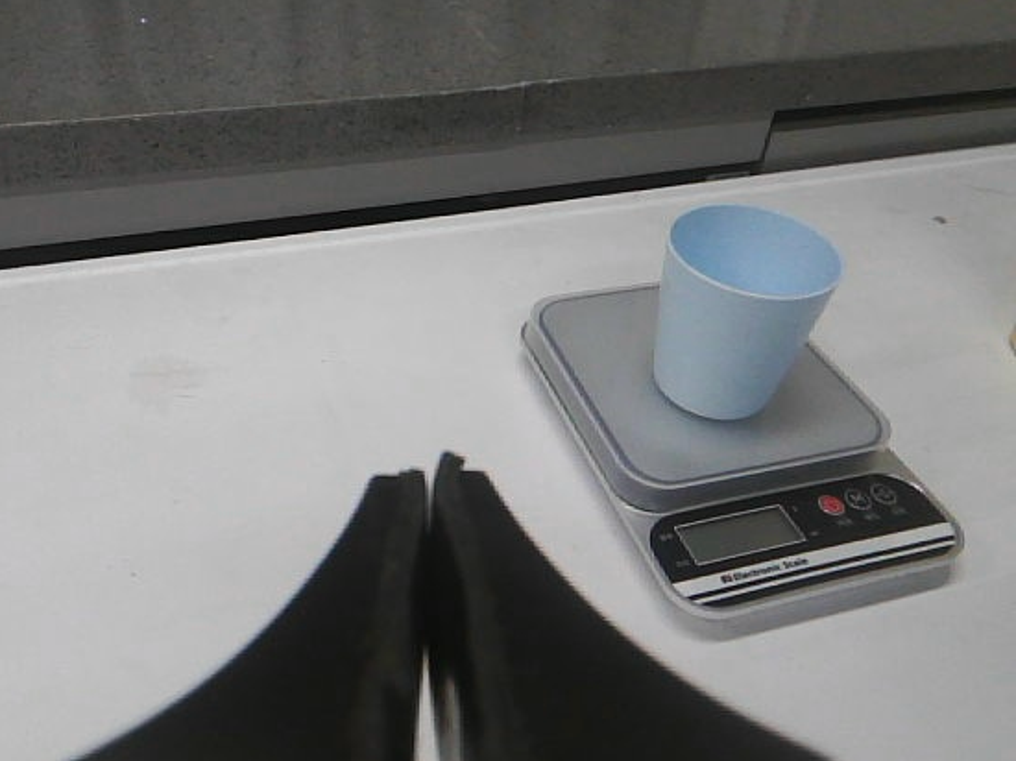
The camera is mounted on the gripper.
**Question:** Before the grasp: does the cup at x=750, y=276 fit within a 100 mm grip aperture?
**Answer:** Yes.

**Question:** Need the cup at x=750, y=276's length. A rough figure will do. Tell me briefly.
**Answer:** Roughly 101 mm.

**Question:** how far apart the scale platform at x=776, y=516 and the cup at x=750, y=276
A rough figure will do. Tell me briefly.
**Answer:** Straight line: 114 mm.

